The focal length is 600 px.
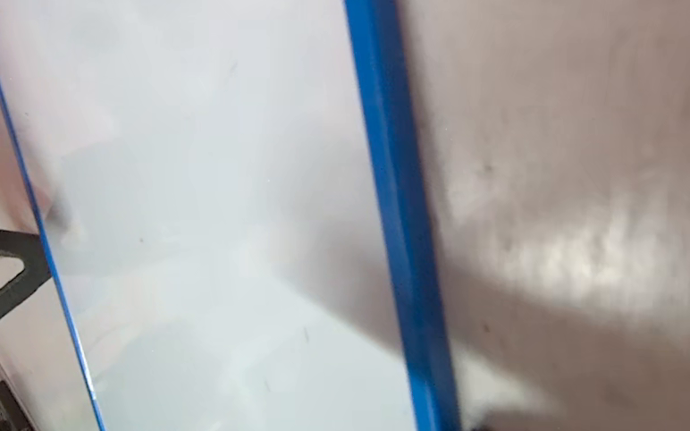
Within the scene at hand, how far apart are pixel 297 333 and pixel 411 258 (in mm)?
45

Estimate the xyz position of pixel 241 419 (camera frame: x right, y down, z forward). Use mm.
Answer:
(-29, 50, 171)

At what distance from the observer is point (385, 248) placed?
0.332 feet

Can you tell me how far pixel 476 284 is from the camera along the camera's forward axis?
0.093 meters

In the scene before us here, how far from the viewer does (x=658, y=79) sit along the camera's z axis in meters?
0.061

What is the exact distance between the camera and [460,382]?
0.339 feet

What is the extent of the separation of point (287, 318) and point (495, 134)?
7.0cm

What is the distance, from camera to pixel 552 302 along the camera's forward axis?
0.276ft

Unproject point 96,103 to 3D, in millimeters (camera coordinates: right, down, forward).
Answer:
(-72, -31, 169)

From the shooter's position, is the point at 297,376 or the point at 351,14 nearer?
the point at 351,14

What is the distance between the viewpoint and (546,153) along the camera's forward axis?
0.245 ft

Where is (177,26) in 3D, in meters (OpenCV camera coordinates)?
(-0.035, -0.036, 0.118)

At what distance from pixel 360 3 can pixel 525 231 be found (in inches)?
1.45

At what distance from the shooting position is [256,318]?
0.467 feet

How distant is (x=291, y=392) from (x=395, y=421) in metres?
0.034

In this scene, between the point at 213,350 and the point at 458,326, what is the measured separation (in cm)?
8.9

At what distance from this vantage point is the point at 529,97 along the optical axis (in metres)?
0.073

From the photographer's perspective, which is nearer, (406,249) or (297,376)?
(406,249)

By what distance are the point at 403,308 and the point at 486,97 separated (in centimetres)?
4.0

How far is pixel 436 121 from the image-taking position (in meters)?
0.084
